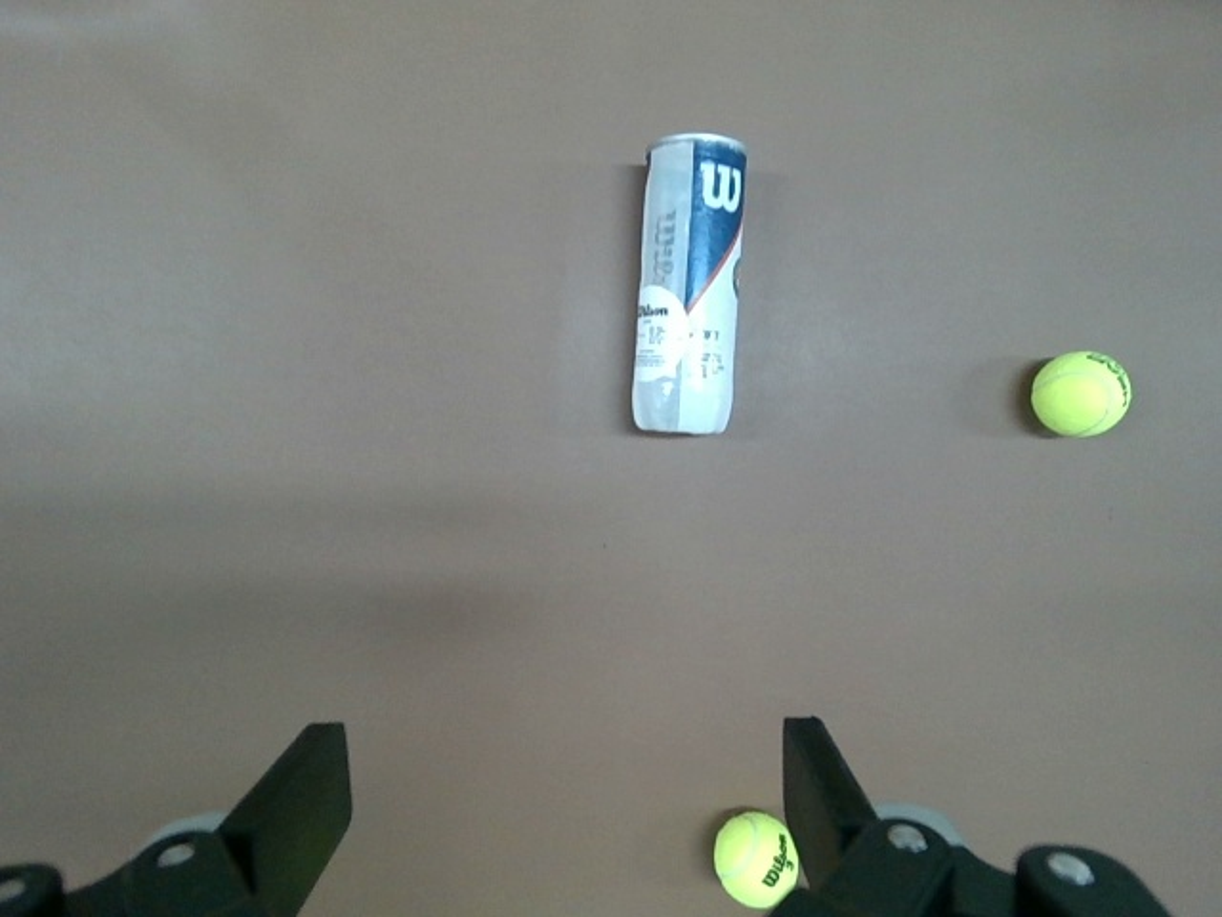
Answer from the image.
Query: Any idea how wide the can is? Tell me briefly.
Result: Probably around 7.1 centimetres.
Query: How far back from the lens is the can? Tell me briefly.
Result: Maybe 51.8 centimetres.
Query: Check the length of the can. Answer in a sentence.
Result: My estimate is 21.0 centimetres.
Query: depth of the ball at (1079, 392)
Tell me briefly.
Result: Depth: 55.9 centimetres.
